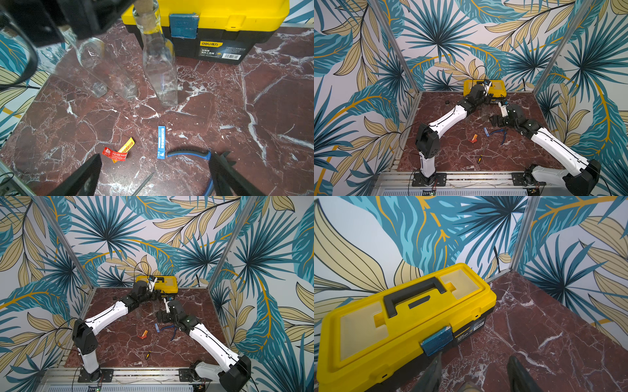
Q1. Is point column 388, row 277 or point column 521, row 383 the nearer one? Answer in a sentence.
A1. The closer one is point column 521, row 383.

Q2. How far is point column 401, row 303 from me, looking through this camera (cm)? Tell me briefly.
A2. 28.9 cm or so.

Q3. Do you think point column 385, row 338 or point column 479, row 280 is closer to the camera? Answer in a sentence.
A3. Point column 385, row 338 is nearer.

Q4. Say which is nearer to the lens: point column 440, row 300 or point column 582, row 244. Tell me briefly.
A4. Looks like point column 440, row 300.

